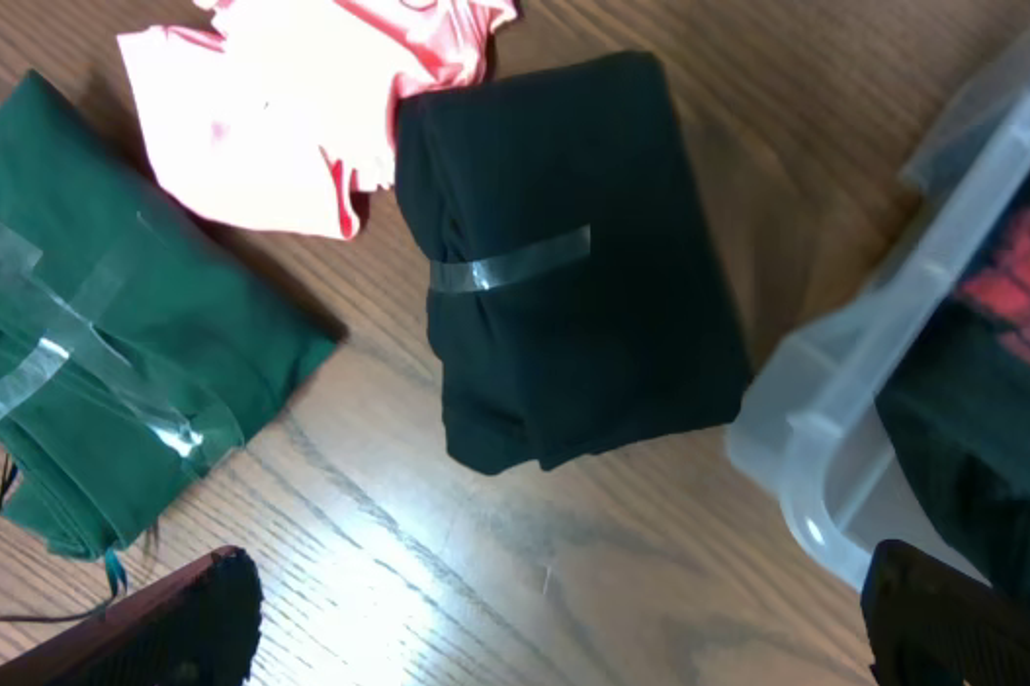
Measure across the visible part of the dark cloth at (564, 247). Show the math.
Real span ≈ 16.4 cm
Endpoints: (528, 75), (606, 448)
Span in the image = sqrt((606 - 528)^2 + (448 - 75)^2) = 381 px
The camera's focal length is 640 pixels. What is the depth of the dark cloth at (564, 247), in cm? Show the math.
Distance from the camera = focal length * real span / span in the image = 640 * 16.4 / 381 = 27.5 cm
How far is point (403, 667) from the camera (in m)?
0.302
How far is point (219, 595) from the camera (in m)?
0.086
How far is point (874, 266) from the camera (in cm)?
32.2
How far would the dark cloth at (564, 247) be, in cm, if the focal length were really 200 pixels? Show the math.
Distance from the camera = focal length * real span / span in the image = 200 * 16.4 / 381 = 8.6 cm
